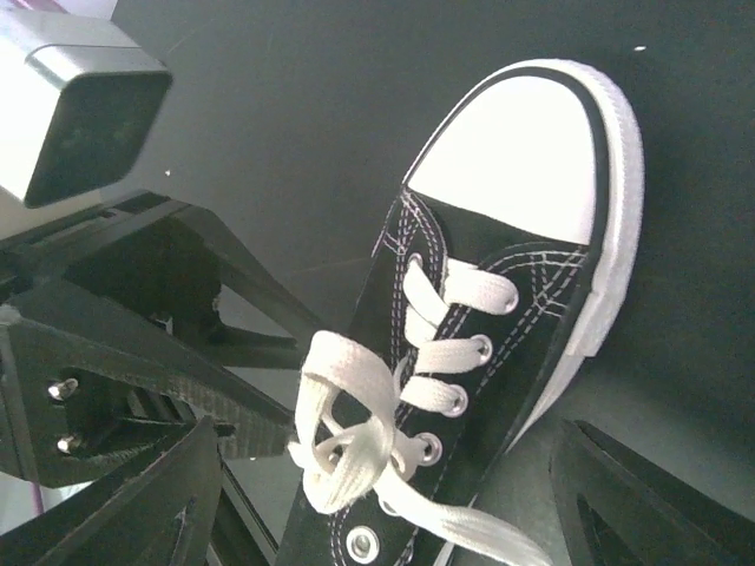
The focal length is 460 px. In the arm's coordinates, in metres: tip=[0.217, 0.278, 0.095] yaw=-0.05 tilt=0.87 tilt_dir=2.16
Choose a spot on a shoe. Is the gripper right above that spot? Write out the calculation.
Shoe: pixel (493, 289)
Spot straight below the gripper: (495, 425)
Offset right in the picture ≈ 0.009 m
Offset up in the picture ≈ 0.039 m
Picture right, in the arm's axes = (cos(yaw), sin(yaw)) = (cos(-0.05), sin(-0.05)) = (0.999, -0.050)
Picture up, in the arm's axes = (-sin(yaw), cos(yaw)) = (0.050, 0.999)
Move = offset right × picture right + offset up × picture up = 0.009 × (0.999, -0.050) + 0.039 × (0.050, 0.999) = (0.011, 0.039) m
Goal = tip + move = (0.217, 0.278) + (0.011, 0.039) = (0.228, 0.317) m
Length of the move = √(0.011² + 0.039²) = 0.041 m
Lined up (within 0.02 m)? 0.041 ≥ 0.02, so no
